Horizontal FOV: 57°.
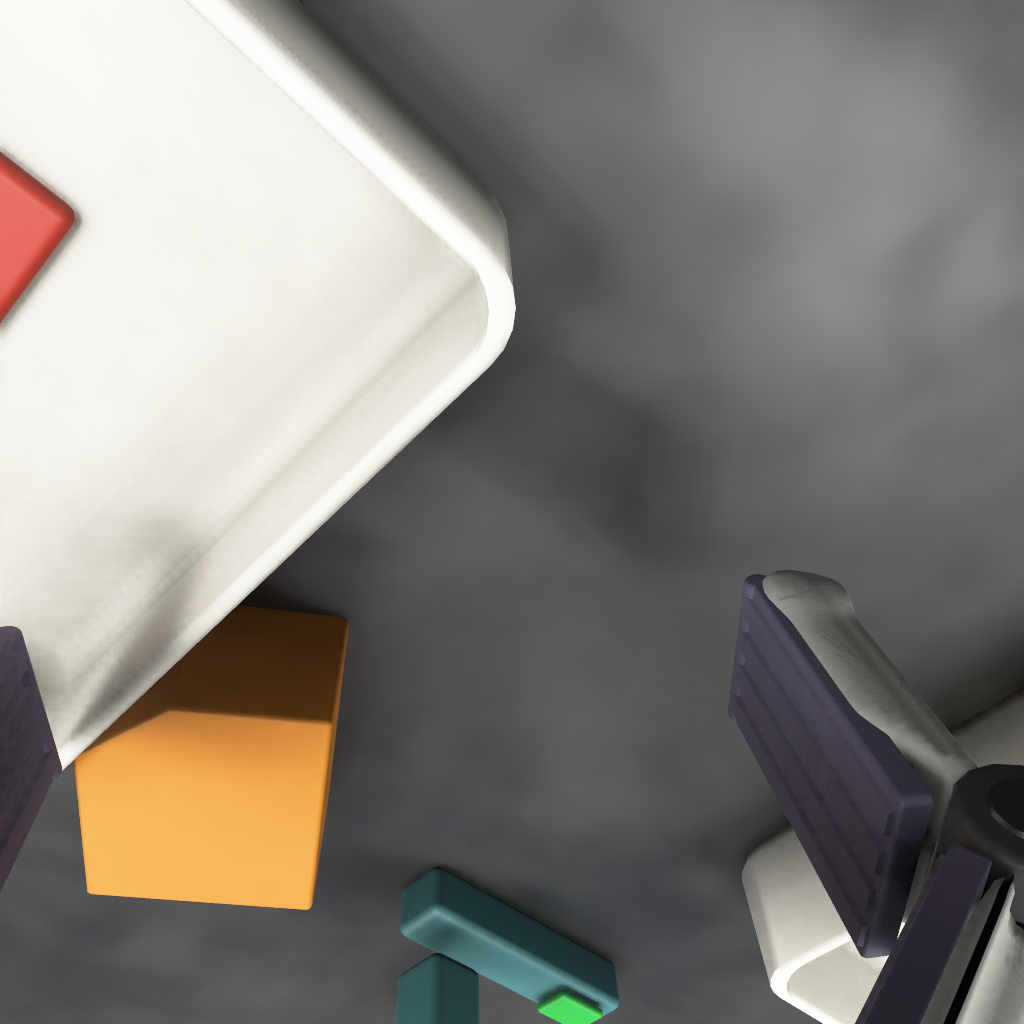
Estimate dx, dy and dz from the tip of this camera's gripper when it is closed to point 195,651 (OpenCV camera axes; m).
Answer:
(-0.036, 0.001, 0.022)

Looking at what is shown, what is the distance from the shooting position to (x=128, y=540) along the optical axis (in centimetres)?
15.5

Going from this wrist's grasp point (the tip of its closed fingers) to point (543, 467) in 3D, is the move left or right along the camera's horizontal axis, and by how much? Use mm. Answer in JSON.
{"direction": "right", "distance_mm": 21}

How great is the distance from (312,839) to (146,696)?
0.125 feet

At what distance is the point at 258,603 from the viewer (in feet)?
0.55

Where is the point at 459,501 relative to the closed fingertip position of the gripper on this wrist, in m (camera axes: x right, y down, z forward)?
(0.007, -0.024, 0.023)

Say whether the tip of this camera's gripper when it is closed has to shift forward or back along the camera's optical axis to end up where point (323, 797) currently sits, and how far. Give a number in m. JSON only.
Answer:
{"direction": "forward", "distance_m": 0.025}

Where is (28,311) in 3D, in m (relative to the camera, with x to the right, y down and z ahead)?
(-0.067, -0.028, 0.133)

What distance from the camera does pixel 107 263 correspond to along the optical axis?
0.13m

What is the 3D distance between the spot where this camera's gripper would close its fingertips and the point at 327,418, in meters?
0.04

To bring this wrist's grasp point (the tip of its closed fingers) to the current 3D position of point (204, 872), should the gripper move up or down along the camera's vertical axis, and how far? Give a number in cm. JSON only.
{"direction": "down", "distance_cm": 4.2}

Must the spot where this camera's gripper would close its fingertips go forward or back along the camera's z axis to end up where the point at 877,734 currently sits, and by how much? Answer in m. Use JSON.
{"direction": "back", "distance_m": 0.031}

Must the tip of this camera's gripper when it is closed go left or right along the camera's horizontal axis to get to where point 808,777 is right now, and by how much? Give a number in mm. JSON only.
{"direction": "right", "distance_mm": 52}

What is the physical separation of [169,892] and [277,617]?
0.05 m

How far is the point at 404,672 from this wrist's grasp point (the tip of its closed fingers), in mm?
45

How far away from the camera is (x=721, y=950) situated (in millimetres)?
234

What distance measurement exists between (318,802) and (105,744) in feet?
0.12

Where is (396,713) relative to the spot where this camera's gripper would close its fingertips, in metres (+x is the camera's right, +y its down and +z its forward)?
(-0.007, 0.017, 0.050)

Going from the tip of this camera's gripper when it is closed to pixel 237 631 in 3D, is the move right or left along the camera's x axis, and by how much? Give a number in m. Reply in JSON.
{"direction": "left", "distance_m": 0.031}

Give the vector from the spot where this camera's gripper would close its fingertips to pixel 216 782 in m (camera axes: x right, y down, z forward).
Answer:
(-0.033, 0.022, 0.021)
